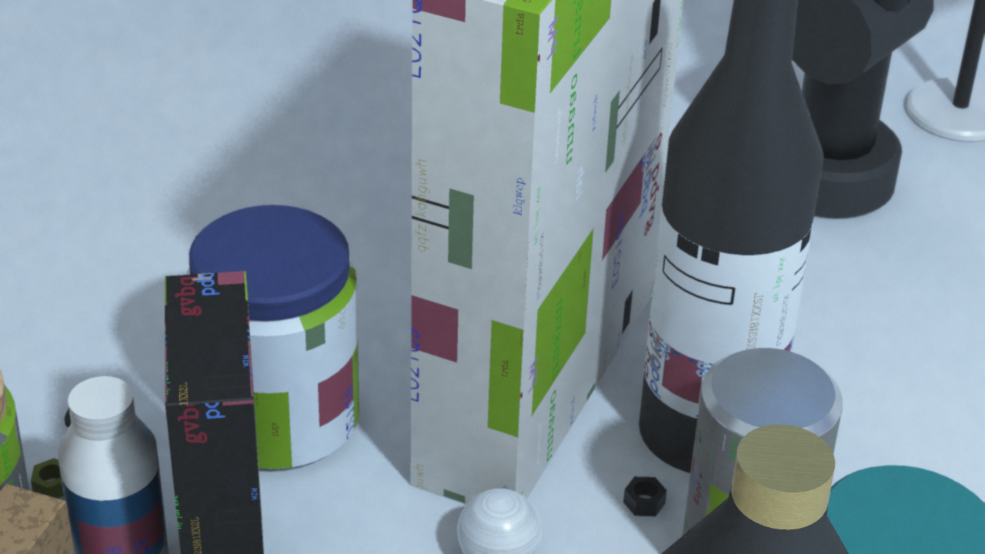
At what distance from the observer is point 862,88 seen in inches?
45.73

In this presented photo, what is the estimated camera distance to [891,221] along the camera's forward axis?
1203 millimetres

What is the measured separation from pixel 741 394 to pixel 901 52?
550mm

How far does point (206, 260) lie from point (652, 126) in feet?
0.818

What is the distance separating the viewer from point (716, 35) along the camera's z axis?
137.4 cm

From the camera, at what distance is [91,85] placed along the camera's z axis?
1298 millimetres

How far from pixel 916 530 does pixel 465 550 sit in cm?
24.5

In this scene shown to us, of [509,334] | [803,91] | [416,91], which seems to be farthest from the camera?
[803,91]

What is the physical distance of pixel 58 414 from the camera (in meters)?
1.042

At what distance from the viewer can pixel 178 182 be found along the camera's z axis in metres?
1.214

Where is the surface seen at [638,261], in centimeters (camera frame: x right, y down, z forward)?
(8.3, -0.9, 108.1)

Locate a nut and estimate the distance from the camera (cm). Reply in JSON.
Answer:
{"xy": [646, 489], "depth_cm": 100.4}

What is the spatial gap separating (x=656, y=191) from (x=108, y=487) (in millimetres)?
358

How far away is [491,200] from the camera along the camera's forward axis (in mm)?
870

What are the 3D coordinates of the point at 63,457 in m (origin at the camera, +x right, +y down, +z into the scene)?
(-0.203, 0.085, 0.902)

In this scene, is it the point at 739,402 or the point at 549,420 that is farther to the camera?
the point at 549,420

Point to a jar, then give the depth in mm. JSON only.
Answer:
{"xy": [292, 325], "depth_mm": 951}

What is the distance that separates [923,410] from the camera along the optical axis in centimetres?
106.5

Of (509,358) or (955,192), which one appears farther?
(955,192)
